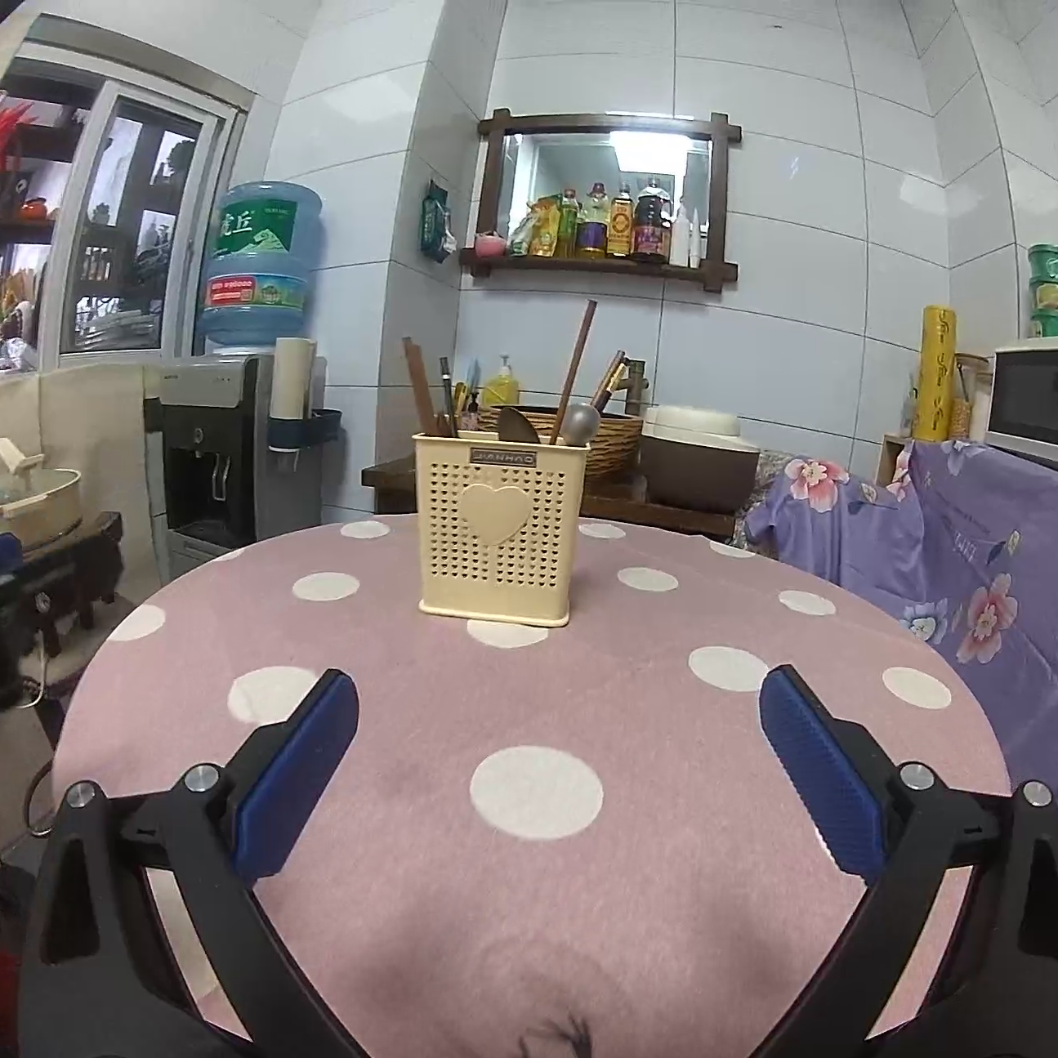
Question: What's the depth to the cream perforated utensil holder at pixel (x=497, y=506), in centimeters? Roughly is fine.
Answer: It's 40 centimeters away.

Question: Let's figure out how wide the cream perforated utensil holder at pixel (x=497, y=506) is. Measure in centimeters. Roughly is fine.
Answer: About 13 centimeters, judging by the image.

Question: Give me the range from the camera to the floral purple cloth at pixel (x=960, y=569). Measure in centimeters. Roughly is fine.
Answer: Approximately 72 centimeters.

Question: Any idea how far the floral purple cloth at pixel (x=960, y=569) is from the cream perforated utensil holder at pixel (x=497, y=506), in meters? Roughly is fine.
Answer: Best guess: 0.88 meters.

